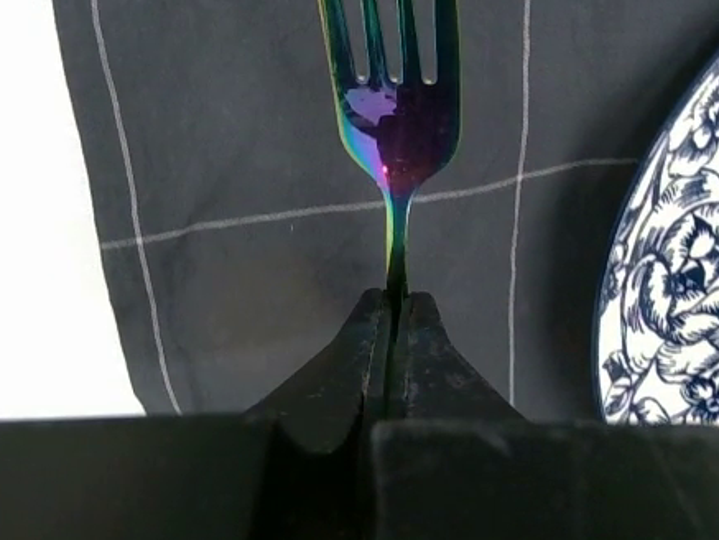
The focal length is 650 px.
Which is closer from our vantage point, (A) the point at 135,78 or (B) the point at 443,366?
(B) the point at 443,366

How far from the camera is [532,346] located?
0.609ft

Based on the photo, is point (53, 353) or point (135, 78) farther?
point (53, 353)

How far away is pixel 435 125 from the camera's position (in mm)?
126

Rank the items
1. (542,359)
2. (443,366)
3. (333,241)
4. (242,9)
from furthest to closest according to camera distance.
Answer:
(542,359)
(333,241)
(242,9)
(443,366)

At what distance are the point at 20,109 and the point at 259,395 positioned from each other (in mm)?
95

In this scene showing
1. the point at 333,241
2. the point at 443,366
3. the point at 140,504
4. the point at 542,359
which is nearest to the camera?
the point at 140,504

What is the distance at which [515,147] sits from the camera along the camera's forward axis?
156mm

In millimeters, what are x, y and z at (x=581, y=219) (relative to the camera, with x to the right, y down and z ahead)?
(60, -13, 167)

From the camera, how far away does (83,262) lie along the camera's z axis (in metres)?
0.177

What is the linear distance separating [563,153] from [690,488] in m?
0.137

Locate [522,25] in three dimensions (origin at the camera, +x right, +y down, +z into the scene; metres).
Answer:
(0.038, -0.057, 0.143)

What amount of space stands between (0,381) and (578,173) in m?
0.169

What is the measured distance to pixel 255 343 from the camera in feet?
0.583

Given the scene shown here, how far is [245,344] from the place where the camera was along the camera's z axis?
0.178 metres

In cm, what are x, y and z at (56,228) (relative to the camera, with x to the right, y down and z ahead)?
(-7.7, -1.1, 17.3)

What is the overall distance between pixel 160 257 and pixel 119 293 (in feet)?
0.047

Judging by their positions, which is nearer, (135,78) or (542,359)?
(135,78)

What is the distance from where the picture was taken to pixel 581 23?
0.143 meters

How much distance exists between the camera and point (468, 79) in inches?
5.83

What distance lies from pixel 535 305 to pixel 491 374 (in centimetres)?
2.6

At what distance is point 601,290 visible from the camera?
157mm

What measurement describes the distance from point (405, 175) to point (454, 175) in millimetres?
35
